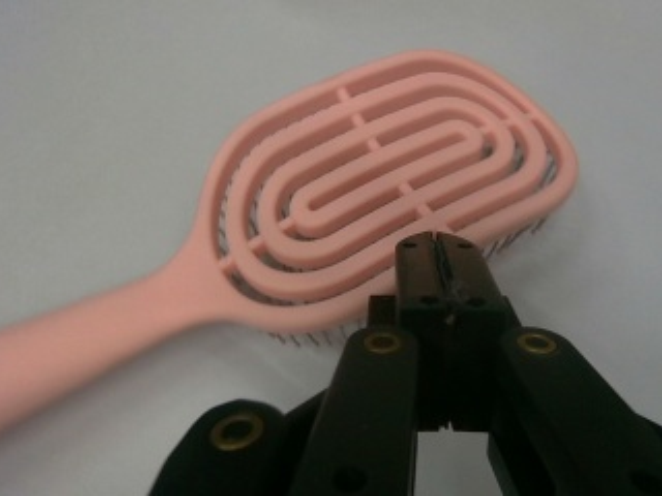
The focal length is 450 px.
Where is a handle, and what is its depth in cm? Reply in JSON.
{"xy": [32, 362], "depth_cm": 12.5}
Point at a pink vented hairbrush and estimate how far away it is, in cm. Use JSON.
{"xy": [412, 147], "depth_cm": 13.0}
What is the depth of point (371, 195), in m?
0.121
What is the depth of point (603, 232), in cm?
15.8
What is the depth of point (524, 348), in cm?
7.2
